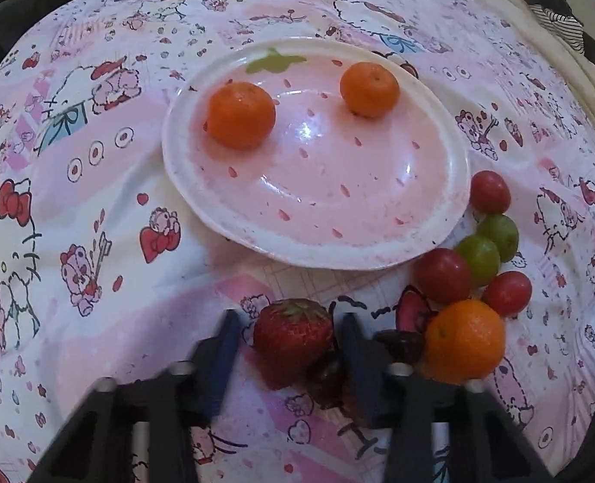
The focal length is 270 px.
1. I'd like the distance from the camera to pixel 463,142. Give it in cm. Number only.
15.4
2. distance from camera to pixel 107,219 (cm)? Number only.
12.7
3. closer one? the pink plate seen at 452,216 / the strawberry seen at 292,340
strawberry
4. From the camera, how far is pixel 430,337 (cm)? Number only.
10.9
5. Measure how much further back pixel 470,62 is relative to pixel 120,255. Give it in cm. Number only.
8.2
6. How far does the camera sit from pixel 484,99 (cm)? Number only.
18.8
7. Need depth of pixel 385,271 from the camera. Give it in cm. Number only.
13.5
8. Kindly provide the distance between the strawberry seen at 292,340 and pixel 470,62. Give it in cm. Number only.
33.4
